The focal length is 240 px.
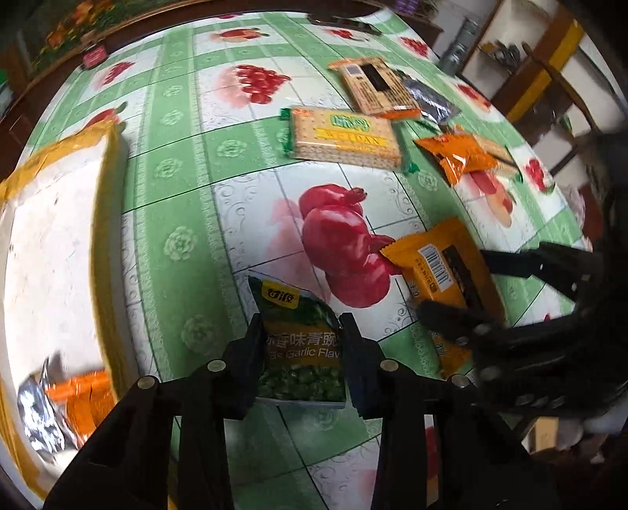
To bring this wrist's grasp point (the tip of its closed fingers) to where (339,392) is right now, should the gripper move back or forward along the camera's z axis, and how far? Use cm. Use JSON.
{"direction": "back", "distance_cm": 3.5}

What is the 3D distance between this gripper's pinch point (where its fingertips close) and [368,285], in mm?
47

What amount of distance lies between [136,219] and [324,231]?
0.428 feet

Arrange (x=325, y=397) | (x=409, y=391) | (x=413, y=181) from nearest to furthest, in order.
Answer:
(x=409, y=391), (x=325, y=397), (x=413, y=181)

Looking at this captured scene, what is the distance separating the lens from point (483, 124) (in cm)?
26.2

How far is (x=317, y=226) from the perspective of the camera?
0.505 ft

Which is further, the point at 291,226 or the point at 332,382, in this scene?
the point at 291,226

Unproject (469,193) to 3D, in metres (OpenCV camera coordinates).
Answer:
(0.165, -0.063, 0.190)

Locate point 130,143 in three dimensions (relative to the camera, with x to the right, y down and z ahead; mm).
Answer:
(-155, -103, 160)

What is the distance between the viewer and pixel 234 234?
145 mm

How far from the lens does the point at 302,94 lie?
201mm

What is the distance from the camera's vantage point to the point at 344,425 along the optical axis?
0.114 metres

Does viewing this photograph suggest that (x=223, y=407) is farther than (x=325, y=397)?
No

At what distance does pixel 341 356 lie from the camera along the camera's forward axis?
102 mm

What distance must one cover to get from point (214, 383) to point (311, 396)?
1.82 inches

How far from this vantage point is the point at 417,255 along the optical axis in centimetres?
13.8

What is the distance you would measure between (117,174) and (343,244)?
0.559 ft

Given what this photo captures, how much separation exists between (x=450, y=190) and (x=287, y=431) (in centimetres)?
22.7

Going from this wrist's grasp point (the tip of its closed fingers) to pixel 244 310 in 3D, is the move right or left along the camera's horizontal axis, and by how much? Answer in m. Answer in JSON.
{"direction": "left", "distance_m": 0.032}

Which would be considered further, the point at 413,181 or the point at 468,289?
the point at 413,181

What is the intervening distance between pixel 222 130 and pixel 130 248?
0.119 meters

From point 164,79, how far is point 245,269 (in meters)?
0.269

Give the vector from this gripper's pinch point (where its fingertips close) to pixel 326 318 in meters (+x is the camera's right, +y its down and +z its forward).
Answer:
(0.011, -0.006, -0.021)

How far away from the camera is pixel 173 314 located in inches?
4.84

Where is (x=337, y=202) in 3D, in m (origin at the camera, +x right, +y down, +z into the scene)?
(0.024, -0.038, 0.162)

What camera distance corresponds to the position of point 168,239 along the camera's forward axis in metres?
0.138

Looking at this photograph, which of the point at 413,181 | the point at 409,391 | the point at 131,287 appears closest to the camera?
the point at 409,391
